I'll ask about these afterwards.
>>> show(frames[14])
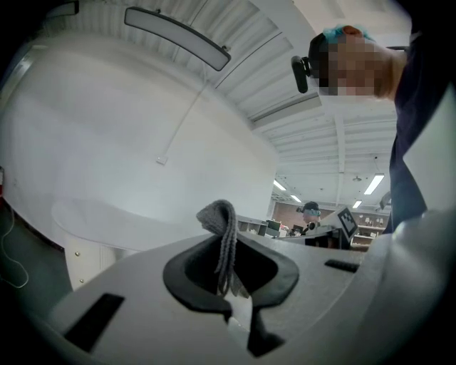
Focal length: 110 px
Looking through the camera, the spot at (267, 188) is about 1.94 m away.
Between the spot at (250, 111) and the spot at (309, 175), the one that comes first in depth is the spot at (250, 111).
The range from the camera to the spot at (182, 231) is 1.04 m.
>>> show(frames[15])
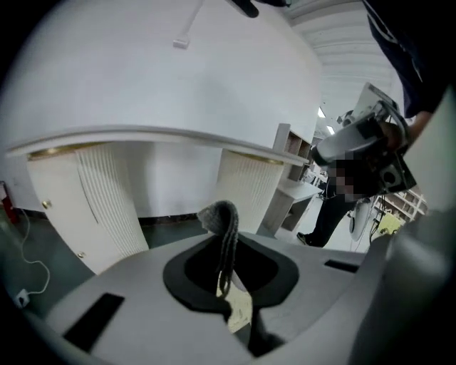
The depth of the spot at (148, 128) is 0.15 m.
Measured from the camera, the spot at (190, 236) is 0.77 m away.
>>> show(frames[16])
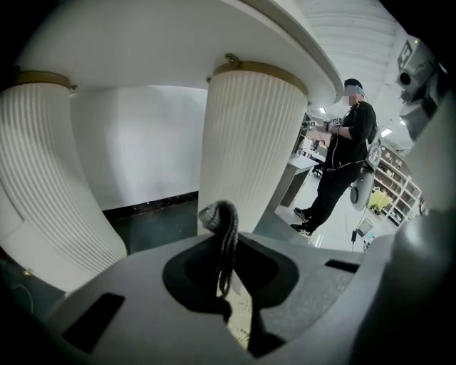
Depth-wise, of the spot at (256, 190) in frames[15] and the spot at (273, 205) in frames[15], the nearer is the spot at (256, 190) in frames[15].
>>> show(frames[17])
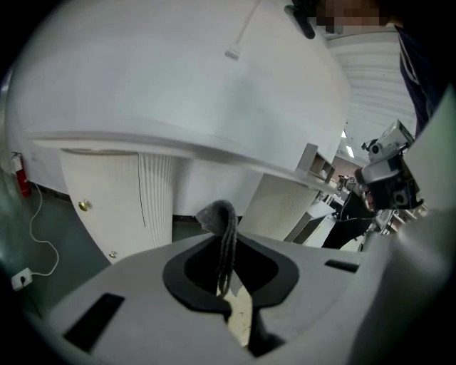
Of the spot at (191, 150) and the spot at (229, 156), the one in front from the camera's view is the spot at (191, 150).
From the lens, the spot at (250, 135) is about 0.71 m away.
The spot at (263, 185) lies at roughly 0.50 m from the camera.
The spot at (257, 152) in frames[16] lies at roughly 0.23 m from the camera.
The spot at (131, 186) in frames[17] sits 0.19 m from the camera.
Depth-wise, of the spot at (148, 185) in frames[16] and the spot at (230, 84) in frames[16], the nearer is the spot at (230, 84) in frames[16].
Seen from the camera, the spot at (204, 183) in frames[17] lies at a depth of 0.76 m.
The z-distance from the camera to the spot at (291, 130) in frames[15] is 0.87 m.
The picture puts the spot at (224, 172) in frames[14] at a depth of 1.35 m.
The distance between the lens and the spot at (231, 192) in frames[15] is 0.42 m.
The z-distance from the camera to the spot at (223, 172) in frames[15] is 0.43 m.
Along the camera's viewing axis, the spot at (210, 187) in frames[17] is 0.79 m out.
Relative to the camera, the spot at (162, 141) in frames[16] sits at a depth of 0.49 m.
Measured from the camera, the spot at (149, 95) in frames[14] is 0.76 m away.
